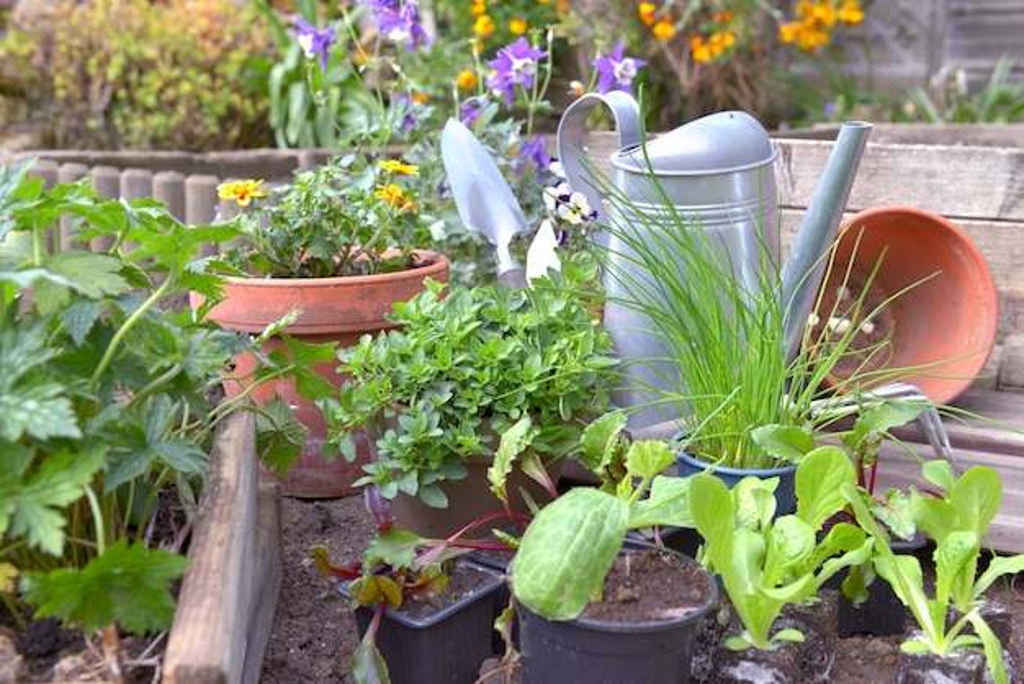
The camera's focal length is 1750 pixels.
nearer item, the leafy green plant at [471, 380] vs the garden trowel - the leafy green plant
viewer distance to the metal watering can - 1.55 m
true width of the metal watering can - 0.23 m
object length the leafy green plant at [471, 380] - 0.24 m
the terracotta pot at [318, 324] width estimate - 0.20 m
